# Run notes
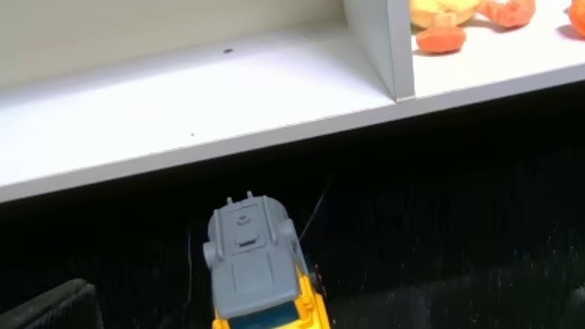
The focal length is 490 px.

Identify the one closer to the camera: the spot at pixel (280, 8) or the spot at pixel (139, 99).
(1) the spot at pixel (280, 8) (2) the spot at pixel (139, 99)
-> (2) the spot at pixel (139, 99)
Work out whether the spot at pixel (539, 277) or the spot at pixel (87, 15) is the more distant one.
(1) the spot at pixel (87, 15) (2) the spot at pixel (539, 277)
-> (1) the spot at pixel (87, 15)
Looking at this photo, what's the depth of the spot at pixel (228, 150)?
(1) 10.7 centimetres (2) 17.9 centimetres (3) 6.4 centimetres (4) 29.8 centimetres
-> (4) 29.8 centimetres
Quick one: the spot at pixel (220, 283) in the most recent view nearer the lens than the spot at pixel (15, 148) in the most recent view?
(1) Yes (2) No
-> (1) Yes
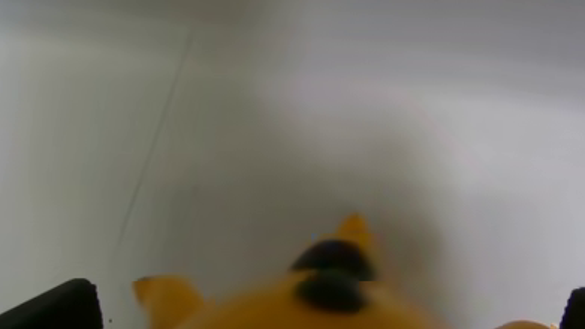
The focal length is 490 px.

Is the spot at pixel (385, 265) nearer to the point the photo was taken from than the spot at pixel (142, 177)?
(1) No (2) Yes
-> (2) Yes
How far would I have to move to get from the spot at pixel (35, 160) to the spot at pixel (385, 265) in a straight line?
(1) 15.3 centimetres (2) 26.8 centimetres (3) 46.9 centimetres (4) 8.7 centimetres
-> (1) 15.3 centimetres
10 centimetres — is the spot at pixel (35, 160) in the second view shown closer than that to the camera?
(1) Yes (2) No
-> (2) No
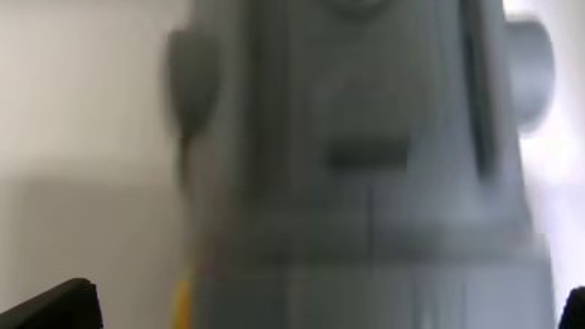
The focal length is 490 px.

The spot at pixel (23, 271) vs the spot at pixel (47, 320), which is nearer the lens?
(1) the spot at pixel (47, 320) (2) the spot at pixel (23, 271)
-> (1) the spot at pixel (47, 320)
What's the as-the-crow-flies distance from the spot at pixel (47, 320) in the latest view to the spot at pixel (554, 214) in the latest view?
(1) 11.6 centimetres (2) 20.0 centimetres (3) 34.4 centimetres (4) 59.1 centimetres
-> (2) 20.0 centimetres
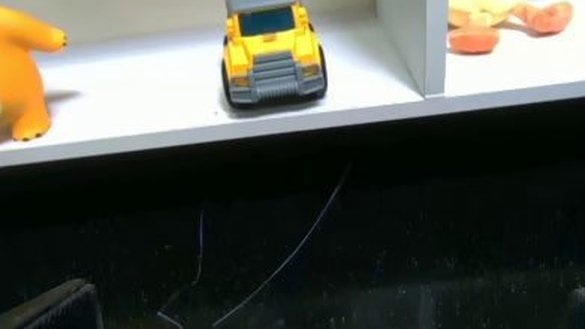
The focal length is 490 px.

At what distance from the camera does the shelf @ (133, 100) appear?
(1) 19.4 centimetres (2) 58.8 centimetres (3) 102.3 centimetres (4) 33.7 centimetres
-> (4) 33.7 centimetres
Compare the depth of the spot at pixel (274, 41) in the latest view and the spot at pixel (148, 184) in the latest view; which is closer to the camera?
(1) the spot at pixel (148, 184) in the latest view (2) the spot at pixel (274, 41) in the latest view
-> (2) the spot at pixel (274, 41) in the latest view
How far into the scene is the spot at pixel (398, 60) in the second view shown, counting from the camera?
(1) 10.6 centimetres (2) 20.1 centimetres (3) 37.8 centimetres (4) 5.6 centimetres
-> (2) 20.1 centimetres
